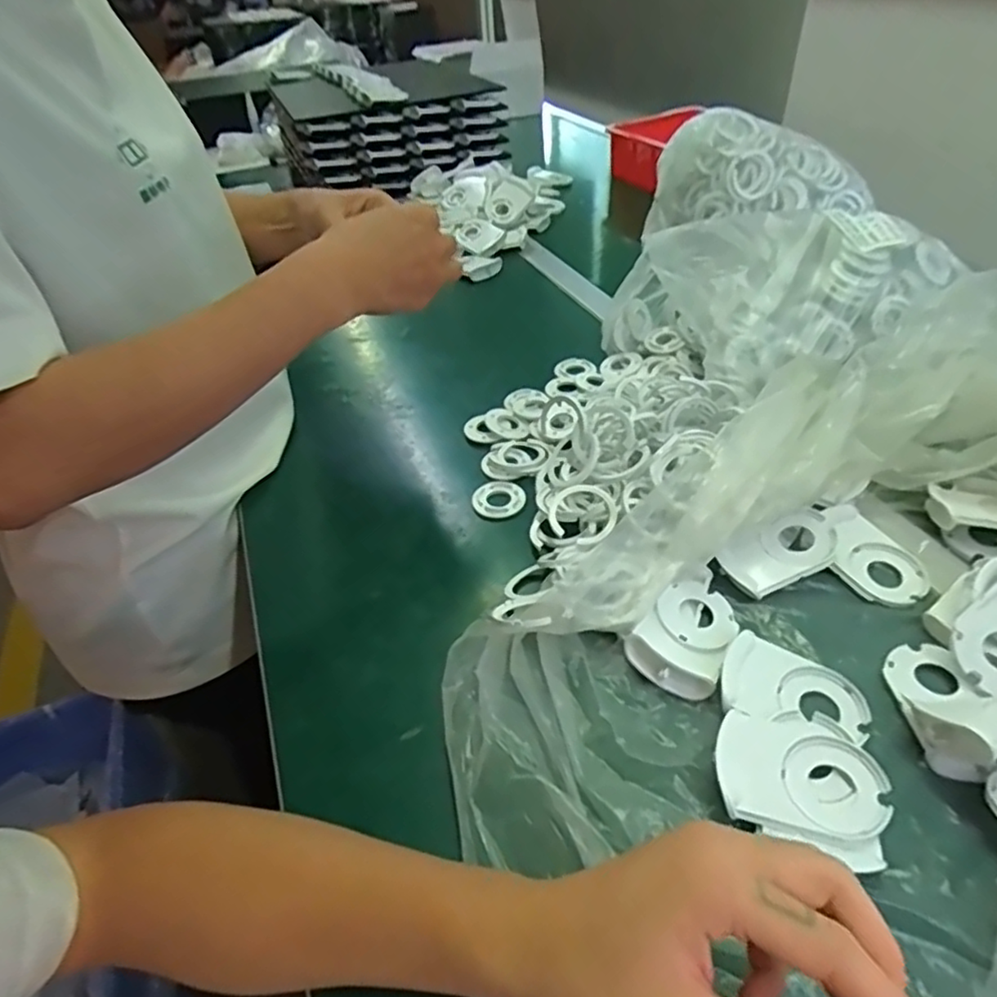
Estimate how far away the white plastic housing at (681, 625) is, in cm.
41.9
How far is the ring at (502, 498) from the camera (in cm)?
54.2
